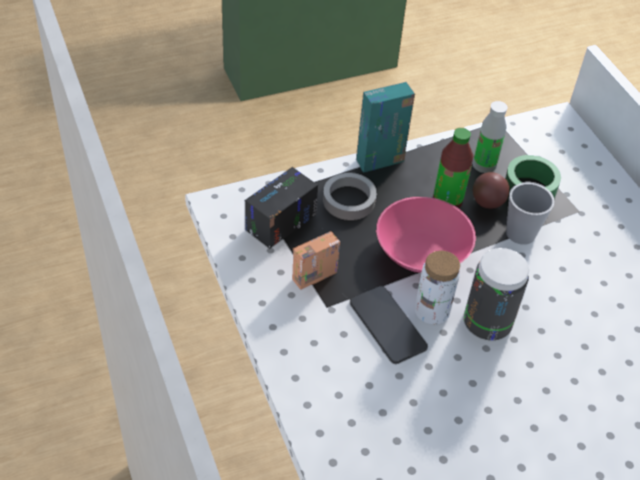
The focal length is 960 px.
Query: Note to self: check how much farther pixel (262, 12) is from the camera than the bottle at (491, 138).
Result: 4.4 feet
Query: is pixel (110, 102) behind the bowl at (424, 231) depth-wise
Return a boolean.
Result: True
Query: How far does the camera sit from pixel (424, 213)?
Result: 5.7 feet
Query: For the log: distance between the bottle at (491, 138) and the bowl at (424, 231)?
Result: 0.7 feet
Query: what is distance between pixel (424, 213) and pixel (110, 102)
Result: 6.2 feet
